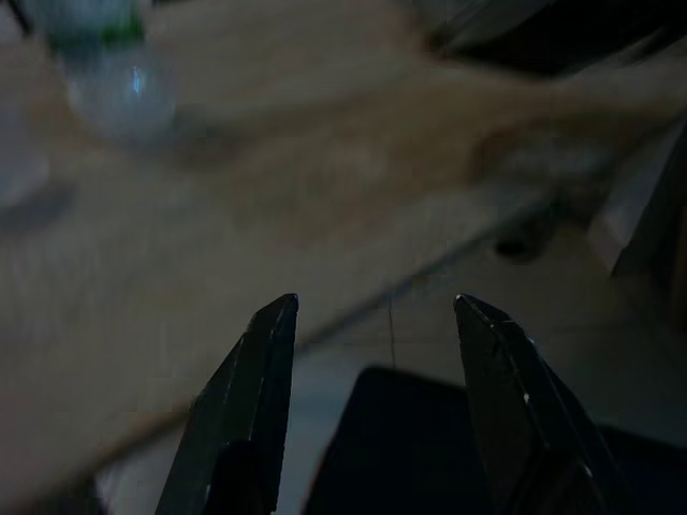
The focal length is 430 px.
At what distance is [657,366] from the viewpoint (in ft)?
2.857

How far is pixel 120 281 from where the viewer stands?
18.0 cm

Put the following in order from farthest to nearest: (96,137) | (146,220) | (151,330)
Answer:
1. (96,137)
2. (146,220)
3. (151,330)

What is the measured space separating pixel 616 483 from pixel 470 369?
4.0 cm

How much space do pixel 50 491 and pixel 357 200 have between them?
156mm

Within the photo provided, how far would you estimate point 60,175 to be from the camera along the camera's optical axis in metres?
0.252

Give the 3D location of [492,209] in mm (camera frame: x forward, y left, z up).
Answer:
(190, -65, 23)

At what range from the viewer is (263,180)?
22.4 cm

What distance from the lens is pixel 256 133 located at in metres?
0.263

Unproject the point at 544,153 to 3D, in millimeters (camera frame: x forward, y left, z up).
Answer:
(215, -101, 55)

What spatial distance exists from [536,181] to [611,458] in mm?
161

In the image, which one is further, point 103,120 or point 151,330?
point 103,120

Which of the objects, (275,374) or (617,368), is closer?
(275,374)

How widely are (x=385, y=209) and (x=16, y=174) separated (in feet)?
0.695

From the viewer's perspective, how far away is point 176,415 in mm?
134

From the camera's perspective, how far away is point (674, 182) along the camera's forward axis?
2.827ft

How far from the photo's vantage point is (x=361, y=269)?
172 millimetres

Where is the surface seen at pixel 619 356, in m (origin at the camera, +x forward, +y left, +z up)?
(0.894, -0.581, -0.201)

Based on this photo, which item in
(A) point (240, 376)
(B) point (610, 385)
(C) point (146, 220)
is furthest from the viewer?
(B) point (610, 385)

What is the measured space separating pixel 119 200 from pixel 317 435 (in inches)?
28.39

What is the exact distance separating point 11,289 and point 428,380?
0.803 metres

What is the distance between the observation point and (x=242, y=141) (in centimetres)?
25.8
